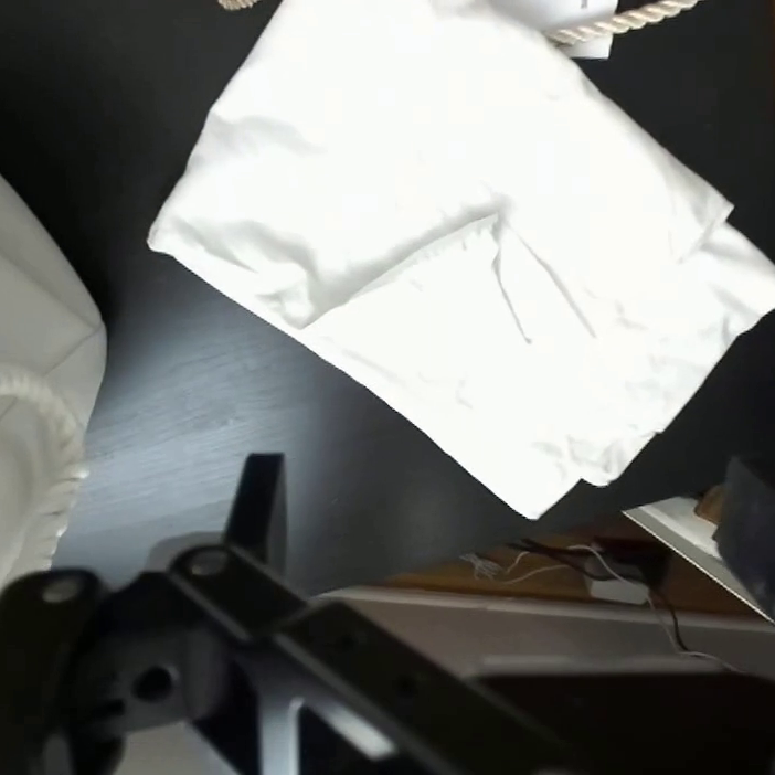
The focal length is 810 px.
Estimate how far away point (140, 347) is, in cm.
58.2
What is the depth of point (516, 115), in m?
0.507
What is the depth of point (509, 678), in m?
0.096
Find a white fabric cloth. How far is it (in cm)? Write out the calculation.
Location: (437, 211)
Edges: (243, 66), (694, 392)
Size in the image = √((694 − 243)² + (392 − 66)²) = 556 px
Actual size ≈ 38.3 cm
Distance = focal length × actual size ÷ size in the image = 810 × 38.3 ÷ 556 = 55.8 cm
